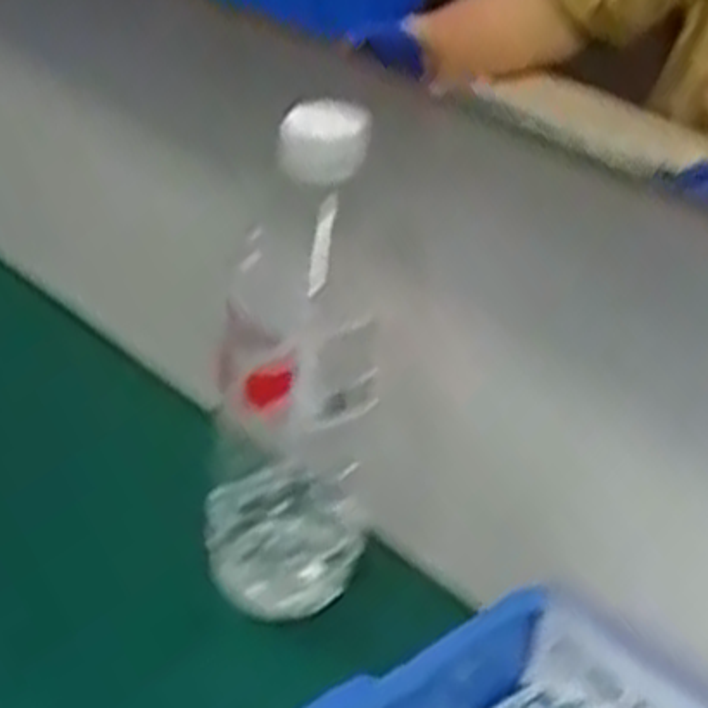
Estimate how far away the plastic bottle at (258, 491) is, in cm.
56.0
